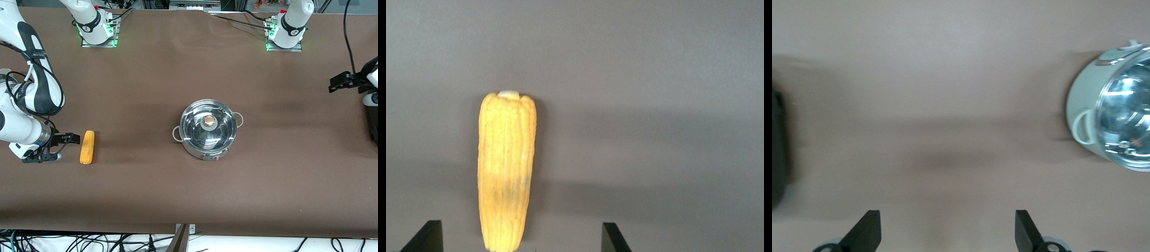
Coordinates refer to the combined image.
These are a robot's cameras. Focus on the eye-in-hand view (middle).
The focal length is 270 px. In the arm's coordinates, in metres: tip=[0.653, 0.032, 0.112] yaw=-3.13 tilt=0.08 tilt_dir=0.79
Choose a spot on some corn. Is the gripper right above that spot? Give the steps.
Corn: at (506, 171)
Spot straight below the gripper: (537, 169)
Gap right in the picture ≈ -0.023 m
Gap up in the picture ≈ 0.012 m
Picture right, in the arm's axes = (cos(yaw), sin(yaw)) = (cos(-3.13), sin(-3.13)) = (-1.000, -0.012)
Picture up, in the arm's axes = (-sin(yaw), cos(yaw)) = (0.012, -1.000)
Move = gap right · picture right + gap up · picture up = -0.023 · (-1.000, -0.012) + 0.012 · (0.012, -1.000) = (0.023, -0.012) m
Target = tip + move = (0.653, 0.032) + (0.023, -0.012) = (0.676, 0.020) m
Length of the move = √(0.023² + (-0.012)²) = 0.026 m
Lined up (within 0.02 m)? 0.026 ≥ 0.02, so no
